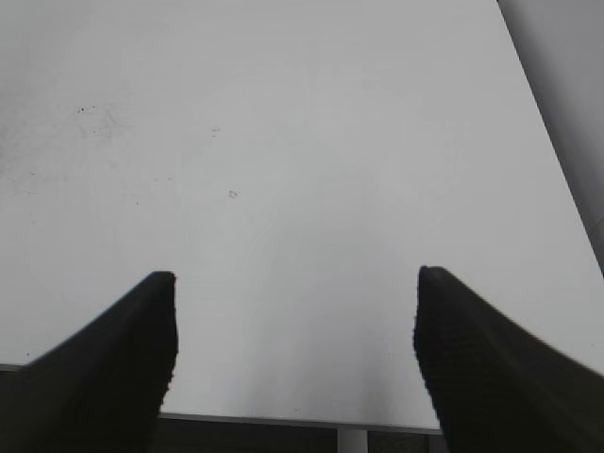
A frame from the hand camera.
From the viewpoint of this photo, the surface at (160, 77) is 52 centimetres away.
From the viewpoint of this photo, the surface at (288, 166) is 46 centimetres away.
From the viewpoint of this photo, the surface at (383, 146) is 48 centimetres away.
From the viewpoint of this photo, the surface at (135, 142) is 46 centimetres away.
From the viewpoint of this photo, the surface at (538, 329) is 37 centimetres away.
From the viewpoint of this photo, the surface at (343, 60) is 56 centimetres away.
